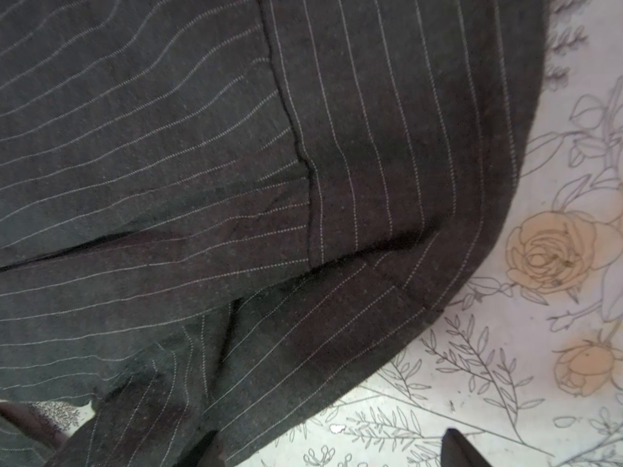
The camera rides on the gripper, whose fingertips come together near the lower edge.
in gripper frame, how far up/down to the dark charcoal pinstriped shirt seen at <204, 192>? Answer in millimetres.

57 millimetres up

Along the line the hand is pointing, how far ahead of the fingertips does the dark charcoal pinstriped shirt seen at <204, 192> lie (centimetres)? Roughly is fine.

around 7 centimetres

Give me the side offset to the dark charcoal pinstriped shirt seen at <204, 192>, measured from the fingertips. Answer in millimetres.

51 millimetres left

